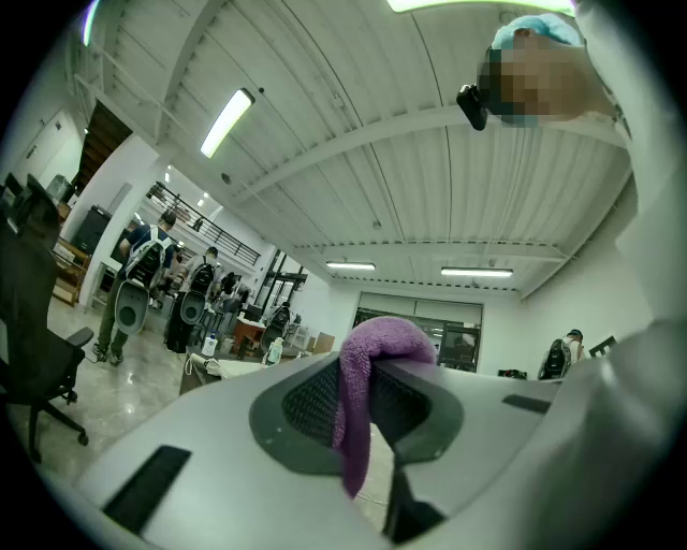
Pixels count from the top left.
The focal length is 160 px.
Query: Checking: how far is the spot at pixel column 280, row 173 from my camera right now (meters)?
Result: 1.76
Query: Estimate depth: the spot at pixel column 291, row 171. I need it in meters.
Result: 1.70
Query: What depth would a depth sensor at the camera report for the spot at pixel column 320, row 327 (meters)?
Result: 5.09
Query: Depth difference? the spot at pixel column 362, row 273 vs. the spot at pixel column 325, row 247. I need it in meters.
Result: 1.01
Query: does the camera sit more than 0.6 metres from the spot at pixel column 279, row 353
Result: yes
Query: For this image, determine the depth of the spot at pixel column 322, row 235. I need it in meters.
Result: 3.32
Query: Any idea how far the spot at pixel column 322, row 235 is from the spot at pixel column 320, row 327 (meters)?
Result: 3.11
